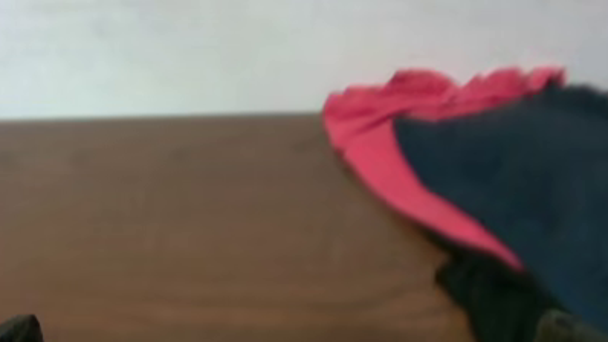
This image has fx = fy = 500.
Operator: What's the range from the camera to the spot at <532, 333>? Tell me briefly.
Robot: The spot at <532, 333> is at a depth of 28.5 cm.
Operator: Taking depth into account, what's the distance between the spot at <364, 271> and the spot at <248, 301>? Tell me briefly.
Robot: distance from the spot at <364, 271> to the spot at <248, 301> is roughly 8.9 cm
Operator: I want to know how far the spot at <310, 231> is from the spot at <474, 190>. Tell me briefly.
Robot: Straight-line distance, the spot at <310, 231> to the spot at <474, 190>: 13.8 cm.
